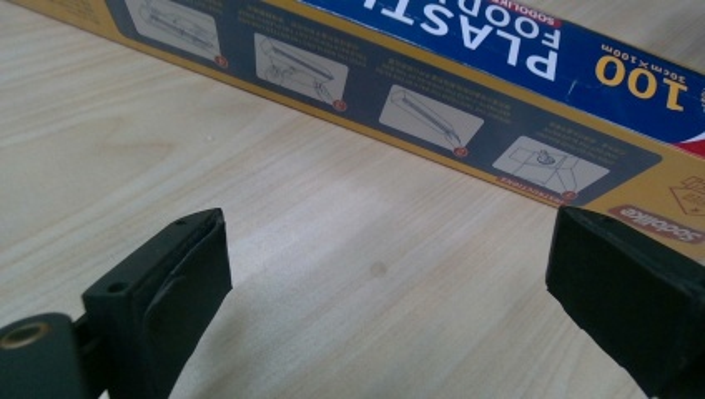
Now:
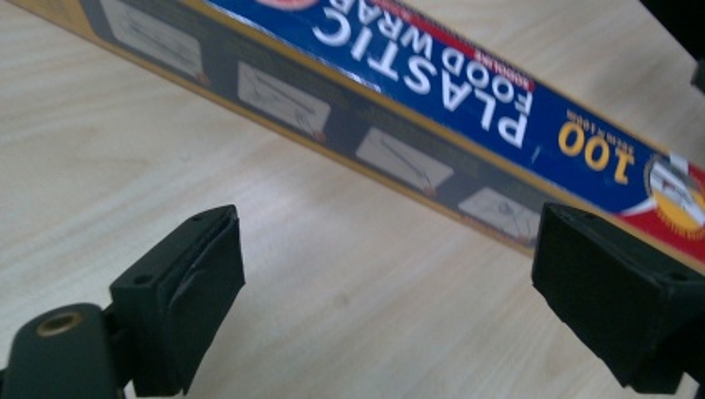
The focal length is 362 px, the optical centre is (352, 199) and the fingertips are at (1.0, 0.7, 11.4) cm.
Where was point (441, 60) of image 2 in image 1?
[457, 5]
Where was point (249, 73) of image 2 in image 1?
[265, 45]
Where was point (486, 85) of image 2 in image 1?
[508, 25]
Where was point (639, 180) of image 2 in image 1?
[696, 107]
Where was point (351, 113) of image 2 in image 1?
[370, 71]
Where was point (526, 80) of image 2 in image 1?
[551, 19]
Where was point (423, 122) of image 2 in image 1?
[444, 64]
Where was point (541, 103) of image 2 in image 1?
[570, 39]
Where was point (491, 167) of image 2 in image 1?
[523, 105]
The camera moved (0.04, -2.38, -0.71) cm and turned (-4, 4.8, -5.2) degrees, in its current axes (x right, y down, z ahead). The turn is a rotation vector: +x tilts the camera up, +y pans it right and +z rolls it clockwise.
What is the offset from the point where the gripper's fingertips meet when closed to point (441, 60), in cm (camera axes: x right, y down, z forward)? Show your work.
Same point in image 1: (457, 5)
Lens distortion: small
Without the rotation = (457, 5) rotated by (4, -4.8, 5.2) degrees = (447, -15)
Disparity in y = -15 - 60 = -75 px
Pixels from centre = -15 - 199 = -214 px
Depth = (focal length × move down - pixels from centre × move ahead) / disparity = (362 × (-2.38) - (-214) × (-0.71)) / (-75) = (-861.56 - 151.94) / (-75) = -1013.5 / (-75) = 13.5 cm
Right of the camera = (x - centre x) × depth / focal length = (441 - 352) × 13.5 / 362 = 3.3 cm
Down from the camera = (y - centre y) × depth / focal length = (60 - 199) × 13.5 / 362 = -5.2 cm
Offset = (right, down, depth) - fingertips = (3.3, -5.2, 13.5) - (1.0, 0.7, 11.4) = (2.3, -5.9, 2.1) cm
Would closing now pinch that exact spot? no
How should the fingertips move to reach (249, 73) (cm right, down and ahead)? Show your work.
Same point in image 1: (265, 45)
Lens distortion: small
Without the rotation = (265, 45) rotated by (4, -4.8, 5.2) degrees = (245, 1)
Disparity in y = 1 - 73 = -72 px
Pixels from centre = 1 - 199 = -198 px
Depth = (focal length × move down - pixels from centre × move ahead) / disparity = (362 × (-2.38) - (-198) × (-0.71)) / (-72) = (-861.56 - 140.58) / (-72) = -1002.14 / (-72) = 13.9 cm
Right of the camera = (x - centre x) × depth / focal length = (249 - 352) × 13.9 / 362 = -4.0 cm
Down from the camera = (y - centre y) × depth / focal length = (73 - 199) × 13.9 / 362 = -4.8 cm
Offset = (right, down, depth) - fingertips = (-4.0, -4.8, 13.9) - (1.0, 0.7, 11.4) = (-5.0, -5.5, 2.5) cm
Would closing now pinch that exact spot? no
